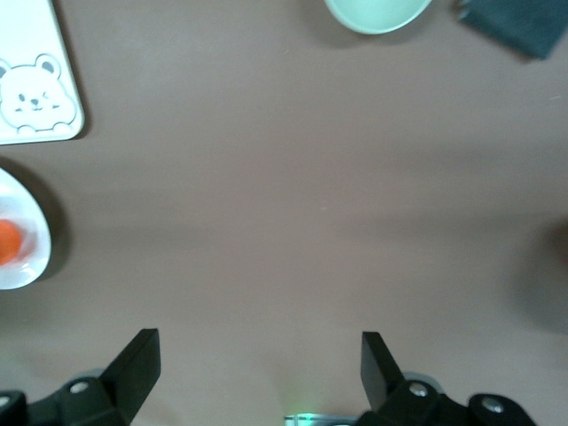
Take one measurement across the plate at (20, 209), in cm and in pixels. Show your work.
Actual size ≈ 15.8 cm
Opposite edges: (25, 189), (25, 285)
Size in the image = 285 - 189 = 96 px
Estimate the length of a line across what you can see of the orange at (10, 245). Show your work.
Actual size ≈ 6.1 cm
Opposite edges: (10, 222), (10, 260)
Size in the image = 260 - 222 = 38 px
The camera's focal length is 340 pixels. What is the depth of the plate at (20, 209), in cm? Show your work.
Depth = focal length · actual size / size in the image = 340 · 15.8 / 96 = 56.0 cm
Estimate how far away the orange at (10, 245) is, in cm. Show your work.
Depth = focal length · actual size / size in the image = 340 · 6.1 / 38 = 54.6 cm
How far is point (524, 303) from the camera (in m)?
0.518
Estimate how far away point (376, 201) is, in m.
0.483
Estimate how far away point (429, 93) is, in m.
0.428
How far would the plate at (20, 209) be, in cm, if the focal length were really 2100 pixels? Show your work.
Depth = focal length · actual size / size in the image = 2100 · 15.8 / 96 = 345.6 cm
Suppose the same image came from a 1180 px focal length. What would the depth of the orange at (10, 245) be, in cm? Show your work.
Depth = focal length · actual size / size in the image = 1180 · 6.1 / 38 = 189.4 cm
